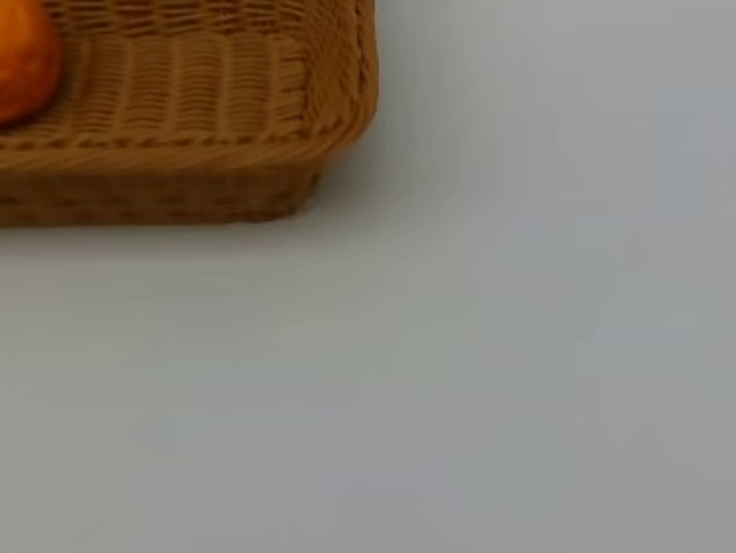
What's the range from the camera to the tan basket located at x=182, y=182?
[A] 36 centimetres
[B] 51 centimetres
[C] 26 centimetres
B
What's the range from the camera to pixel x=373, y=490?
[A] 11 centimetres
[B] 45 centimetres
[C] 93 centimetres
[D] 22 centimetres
B
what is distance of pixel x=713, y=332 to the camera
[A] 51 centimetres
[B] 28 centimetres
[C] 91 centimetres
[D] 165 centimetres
A
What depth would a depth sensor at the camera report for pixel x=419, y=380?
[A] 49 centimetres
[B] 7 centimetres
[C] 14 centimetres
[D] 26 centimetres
A
